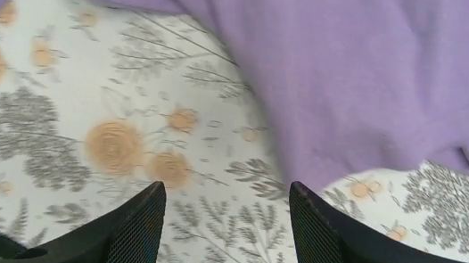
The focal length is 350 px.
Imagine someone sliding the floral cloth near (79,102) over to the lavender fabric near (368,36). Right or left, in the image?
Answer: right
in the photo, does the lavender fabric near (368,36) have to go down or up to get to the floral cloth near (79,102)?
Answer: down
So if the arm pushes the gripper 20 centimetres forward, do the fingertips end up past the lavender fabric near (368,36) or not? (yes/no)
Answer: yes
